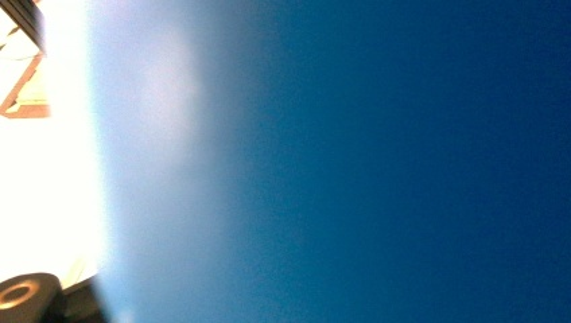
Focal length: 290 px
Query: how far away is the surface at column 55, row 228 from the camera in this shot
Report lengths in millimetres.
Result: It's about 334 mm away.
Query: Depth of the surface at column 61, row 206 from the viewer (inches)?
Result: Its depth is about 13.7 in.
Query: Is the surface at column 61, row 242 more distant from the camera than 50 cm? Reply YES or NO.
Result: NO
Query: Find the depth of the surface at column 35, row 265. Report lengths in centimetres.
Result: About 30.9 cm.
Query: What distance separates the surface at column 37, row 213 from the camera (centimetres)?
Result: About 32.9 cm from the camera.
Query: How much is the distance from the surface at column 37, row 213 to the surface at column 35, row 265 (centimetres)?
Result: Estimated: 5.8 cm.
